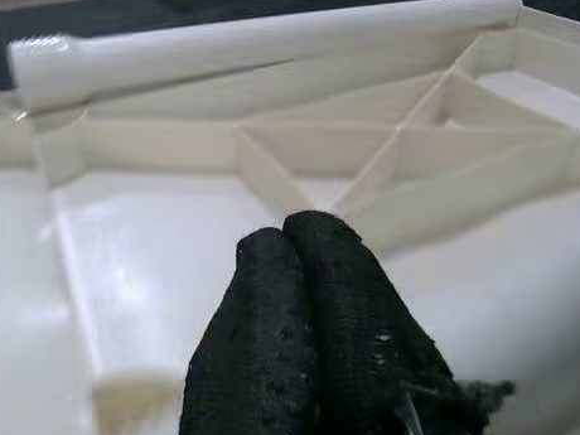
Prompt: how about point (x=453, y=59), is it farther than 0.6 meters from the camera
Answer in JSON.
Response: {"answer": false}

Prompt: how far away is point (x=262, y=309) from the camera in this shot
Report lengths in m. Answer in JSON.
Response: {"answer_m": 0.067}

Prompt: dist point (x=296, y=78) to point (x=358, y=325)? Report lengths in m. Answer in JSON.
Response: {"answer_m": 0.304}

